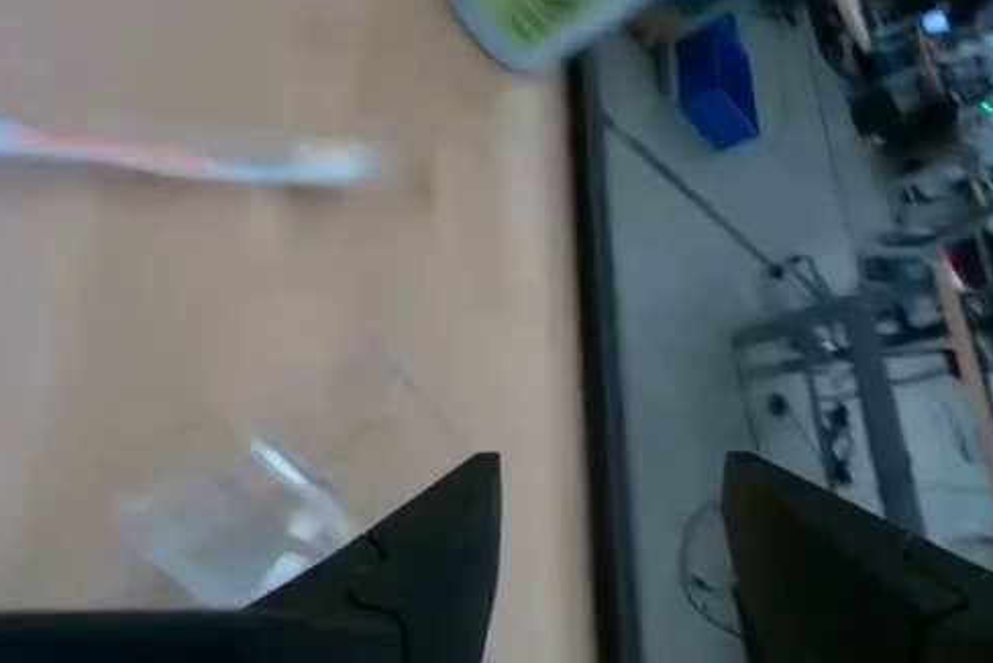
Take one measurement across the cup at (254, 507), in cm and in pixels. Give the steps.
Physical size ≈ 12.2 cm
Endpoints: (164, 570), (421, 393)
Size in the image = √((421 − 164)² + (570 − 393)²) = 312 px
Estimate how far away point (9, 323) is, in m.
0.187
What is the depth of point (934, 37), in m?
4.725
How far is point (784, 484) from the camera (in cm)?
8.9
